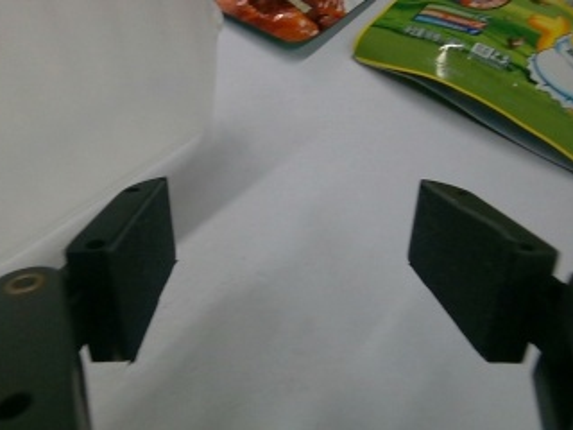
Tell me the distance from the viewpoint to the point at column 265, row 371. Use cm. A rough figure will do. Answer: 13 centimetres.
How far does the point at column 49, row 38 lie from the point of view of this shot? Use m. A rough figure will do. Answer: 0.10 metres.
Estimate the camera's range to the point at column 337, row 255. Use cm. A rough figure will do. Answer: 16 centimetres.
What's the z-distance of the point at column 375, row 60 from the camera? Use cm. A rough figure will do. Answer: 21 centimetres.
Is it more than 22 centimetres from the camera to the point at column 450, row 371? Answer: No.
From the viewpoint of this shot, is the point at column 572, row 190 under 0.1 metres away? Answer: No.
